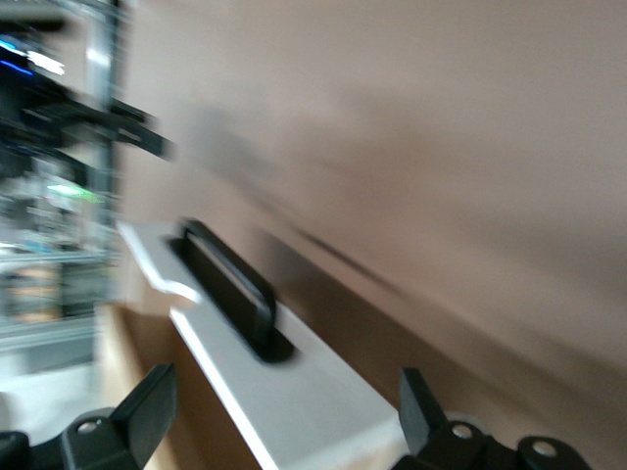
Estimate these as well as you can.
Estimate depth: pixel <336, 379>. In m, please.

I'd say 0.216 meters.

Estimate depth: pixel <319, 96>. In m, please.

I'd say 0.430 meters.

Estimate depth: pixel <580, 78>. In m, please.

I'd say 0.230 meters.

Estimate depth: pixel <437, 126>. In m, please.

I'd say 0.309 meters.

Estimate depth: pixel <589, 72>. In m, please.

I'd say 0.226 meters.

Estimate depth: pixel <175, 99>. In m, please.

I'd say 0.814 meters.

